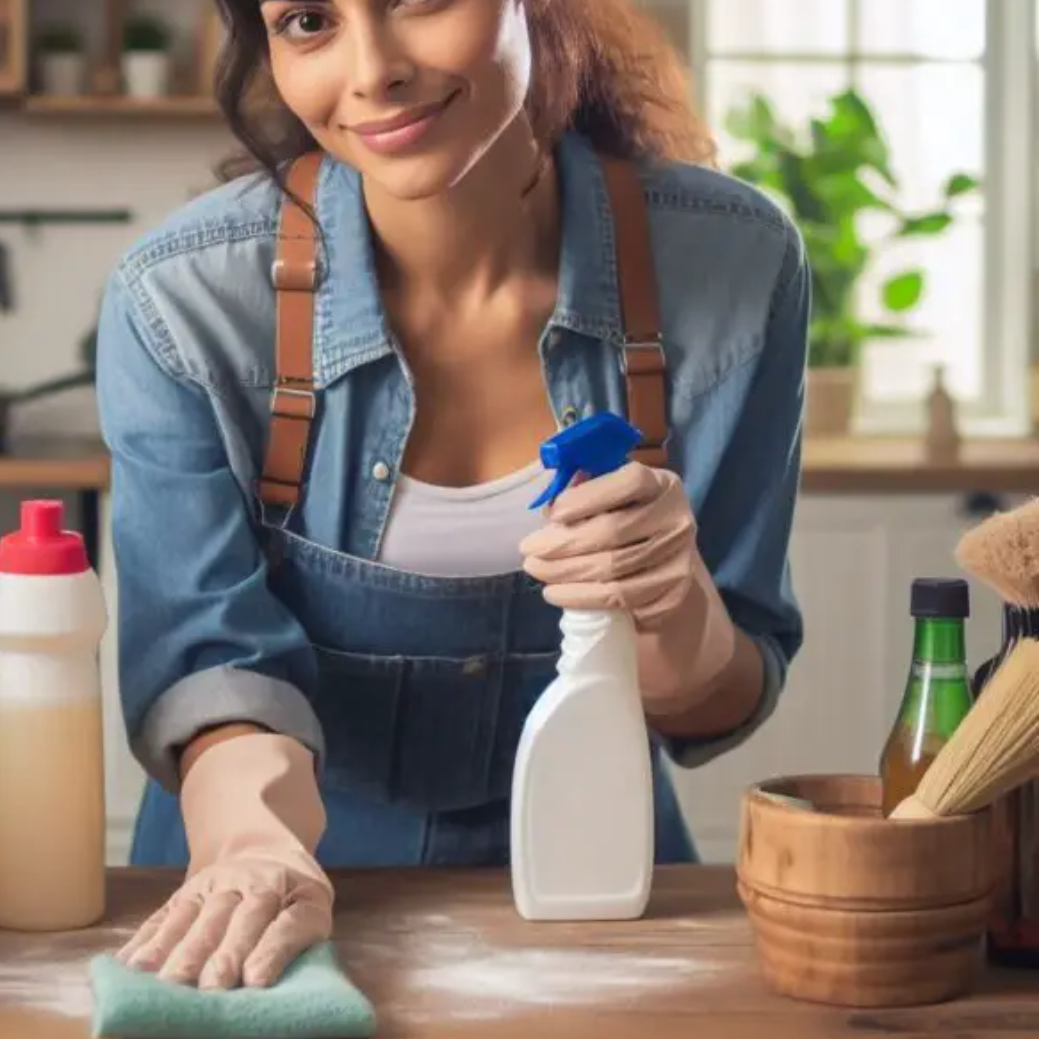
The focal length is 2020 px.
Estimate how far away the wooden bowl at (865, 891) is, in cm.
93.1
